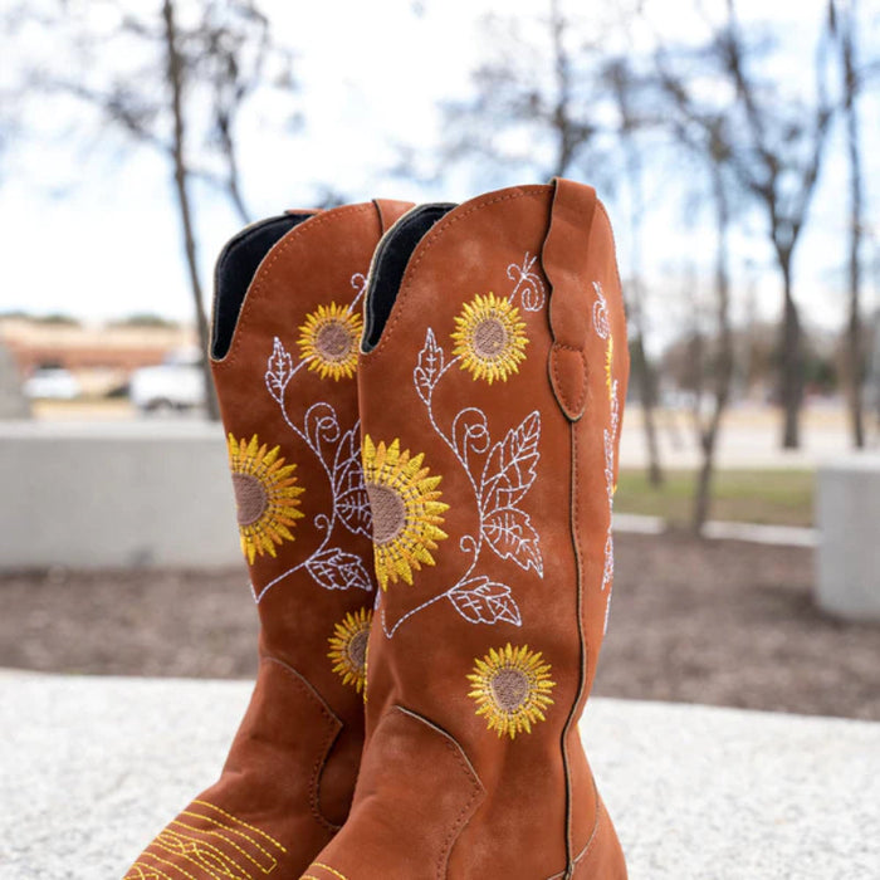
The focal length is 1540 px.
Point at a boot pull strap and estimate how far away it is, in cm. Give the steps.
Position in the image: (568, 291)
Opposite edges: (568, 180), (571, 419)
Size in pixels = sqrt((571 - 568)**2 + (419 - 180)**2) = 239 px
Actual size ~ 10.8 cm
Distance = focal length * actual size / size in pixels = 1540 * 10.8 / 239 = 69.6 cm
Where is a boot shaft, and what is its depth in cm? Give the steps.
Position in the image: (298, 420)
Opposite edges: (294, 216), (321, 692)
Size in pixels = sqrt((321 - 294)**2 + (692 - 216)**2) = 477 px
Actual size ~ 23.3 cm
Distance = focal length * actual size / size in pixels = 1540 * 23.3 / 477 = 75.2 cm
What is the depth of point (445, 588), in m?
0.68
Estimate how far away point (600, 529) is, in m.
0.71
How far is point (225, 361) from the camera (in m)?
0.75
